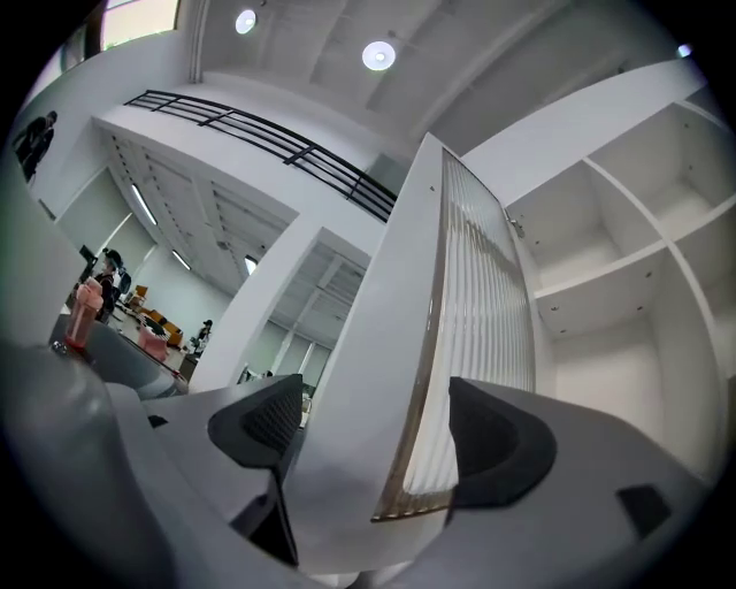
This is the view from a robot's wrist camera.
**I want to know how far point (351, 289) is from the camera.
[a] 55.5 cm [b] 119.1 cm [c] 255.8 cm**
[c] 255.8 cm

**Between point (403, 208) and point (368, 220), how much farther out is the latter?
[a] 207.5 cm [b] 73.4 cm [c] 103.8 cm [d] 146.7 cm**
[d] 146.7 cm

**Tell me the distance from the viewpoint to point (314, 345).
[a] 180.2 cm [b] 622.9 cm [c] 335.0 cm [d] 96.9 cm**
[b] 622.9 cm

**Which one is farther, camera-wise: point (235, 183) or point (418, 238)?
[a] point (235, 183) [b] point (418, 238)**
[a] point (235, 183)

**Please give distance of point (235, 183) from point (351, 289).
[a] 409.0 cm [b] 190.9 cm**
[b] 190.9 cm

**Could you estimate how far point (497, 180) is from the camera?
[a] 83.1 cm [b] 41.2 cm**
[a] 83.1 cm

